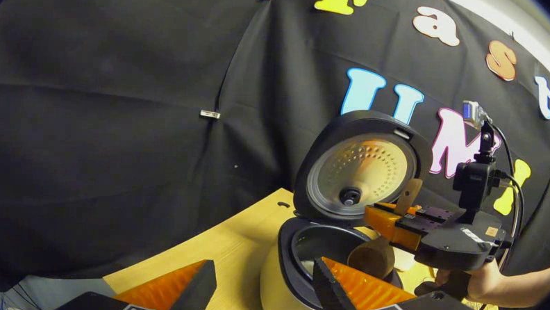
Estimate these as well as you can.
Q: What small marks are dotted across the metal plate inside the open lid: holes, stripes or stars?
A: Holes
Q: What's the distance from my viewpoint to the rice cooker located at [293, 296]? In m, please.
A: It's roughly 0.232 meters from the lens.
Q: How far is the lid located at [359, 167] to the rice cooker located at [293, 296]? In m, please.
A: The distance is about 0.262 meters.
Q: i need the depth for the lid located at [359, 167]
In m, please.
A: I'd say 0.374 meters.
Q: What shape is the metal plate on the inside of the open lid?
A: Round, like a disc
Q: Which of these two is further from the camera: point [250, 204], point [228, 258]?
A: That's point [250, 204].
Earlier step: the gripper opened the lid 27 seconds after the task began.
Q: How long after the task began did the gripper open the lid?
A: The gripper opened the lid 27 seconds after the task began.
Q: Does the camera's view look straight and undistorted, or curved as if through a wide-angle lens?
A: The view looks tilted and stretched, as if through a wide-angle lens.
